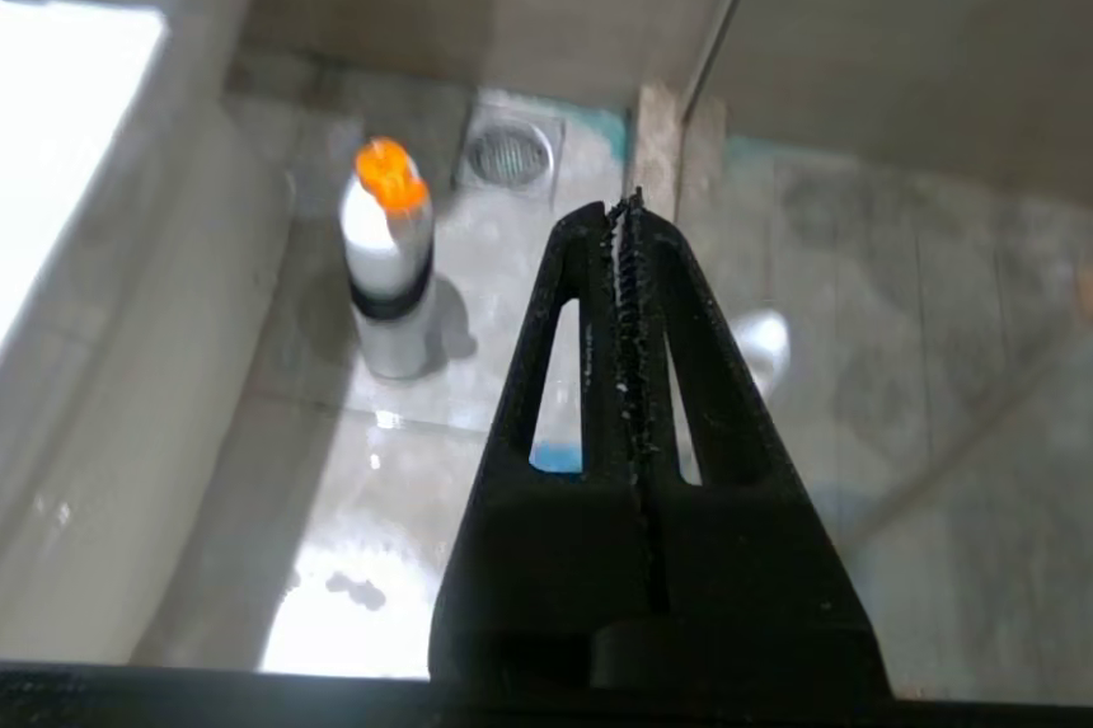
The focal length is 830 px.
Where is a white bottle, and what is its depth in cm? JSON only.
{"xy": [384, 198], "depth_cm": 48.6}
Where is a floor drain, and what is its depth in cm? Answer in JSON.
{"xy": [509, 154], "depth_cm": 82.5}
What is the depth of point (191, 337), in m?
0.574
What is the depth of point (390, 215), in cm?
50.1
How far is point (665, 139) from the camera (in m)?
0.785
